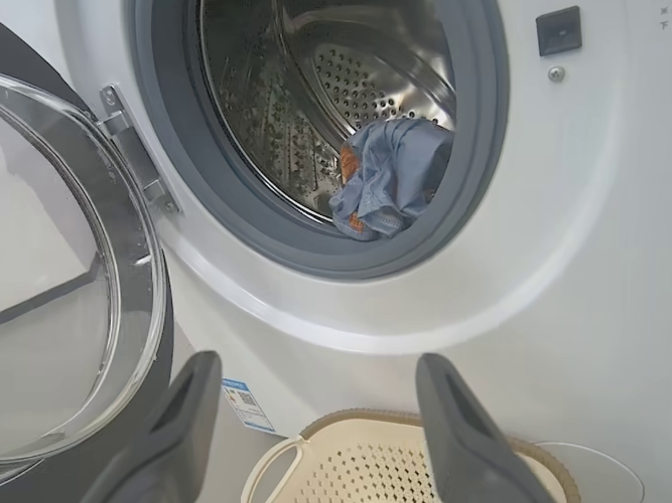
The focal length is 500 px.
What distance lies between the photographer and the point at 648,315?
345mm

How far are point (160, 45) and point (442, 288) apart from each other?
33.6cm

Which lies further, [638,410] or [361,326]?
[361,326]

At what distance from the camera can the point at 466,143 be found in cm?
36.2

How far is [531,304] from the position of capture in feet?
1.256

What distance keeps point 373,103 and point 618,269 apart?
1.765ft

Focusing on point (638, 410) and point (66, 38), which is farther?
point (66, 38)

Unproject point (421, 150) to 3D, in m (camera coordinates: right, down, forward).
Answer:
(0.073, -0.088, 0.461)

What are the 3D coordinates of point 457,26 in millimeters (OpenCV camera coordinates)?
(72, -135, 327)

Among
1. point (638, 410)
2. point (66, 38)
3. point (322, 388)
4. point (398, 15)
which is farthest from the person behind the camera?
point (398, 15)

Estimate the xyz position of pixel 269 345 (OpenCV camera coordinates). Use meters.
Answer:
(-0.083, 0.114, 0.589)

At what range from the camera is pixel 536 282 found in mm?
379

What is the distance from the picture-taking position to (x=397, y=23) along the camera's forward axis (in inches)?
28.31

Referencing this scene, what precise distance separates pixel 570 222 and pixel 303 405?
0.413 metres

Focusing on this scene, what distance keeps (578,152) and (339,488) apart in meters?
0.449

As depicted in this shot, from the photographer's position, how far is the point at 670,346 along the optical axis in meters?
0.348

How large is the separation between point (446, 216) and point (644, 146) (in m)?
0.139

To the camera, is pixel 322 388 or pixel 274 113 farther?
pixel 274 113

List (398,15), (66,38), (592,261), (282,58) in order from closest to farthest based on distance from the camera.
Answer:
(592,261)
(66,38)
(398,15)
(282,58)

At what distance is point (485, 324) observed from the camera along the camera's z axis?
42.0 cm

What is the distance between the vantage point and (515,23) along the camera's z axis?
315mm

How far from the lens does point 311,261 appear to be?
19.98 inches

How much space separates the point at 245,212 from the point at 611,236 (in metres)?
0.341
